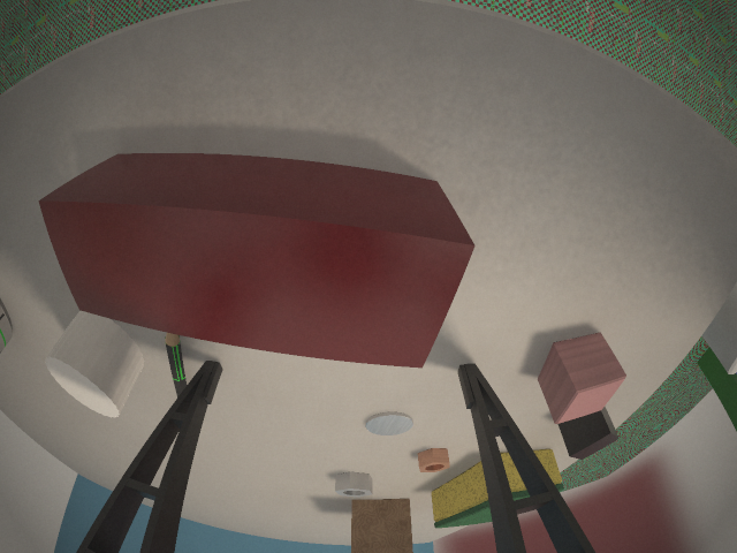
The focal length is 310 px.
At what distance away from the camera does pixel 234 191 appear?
0.169 feet

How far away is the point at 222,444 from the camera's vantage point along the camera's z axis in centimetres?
17.6

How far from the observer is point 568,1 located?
1.432ft

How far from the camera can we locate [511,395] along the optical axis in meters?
0.137

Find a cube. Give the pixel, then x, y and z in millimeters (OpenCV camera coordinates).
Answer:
[579, 377], at (81, 39, 97)

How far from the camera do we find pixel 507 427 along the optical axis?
93 millimetres

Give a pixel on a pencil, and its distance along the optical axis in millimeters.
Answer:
[175,362], 110 millimeters

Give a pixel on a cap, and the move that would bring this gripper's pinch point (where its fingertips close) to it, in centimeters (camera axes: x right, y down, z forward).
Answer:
[96, 363], offset (-9.9, -0.2, -2.9)

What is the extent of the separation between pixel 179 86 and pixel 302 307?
6.3 centimetres

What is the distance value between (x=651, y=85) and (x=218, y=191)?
11.8 cm

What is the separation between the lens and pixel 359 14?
0.051 metres

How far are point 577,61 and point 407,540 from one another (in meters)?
0.344

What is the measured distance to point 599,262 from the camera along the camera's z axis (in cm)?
9.0

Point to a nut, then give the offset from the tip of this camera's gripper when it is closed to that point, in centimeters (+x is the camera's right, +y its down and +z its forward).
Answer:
(432, 459), offset (5.1, 7.4, 4.6)

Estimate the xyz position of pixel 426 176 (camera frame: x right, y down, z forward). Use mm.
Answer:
(15, -25, 75)

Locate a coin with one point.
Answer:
(389,423)

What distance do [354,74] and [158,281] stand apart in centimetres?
6.1

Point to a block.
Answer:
[263,252]

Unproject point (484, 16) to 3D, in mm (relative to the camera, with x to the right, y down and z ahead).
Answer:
(26, -59, 50)

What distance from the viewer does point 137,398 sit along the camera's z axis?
14.7 cm
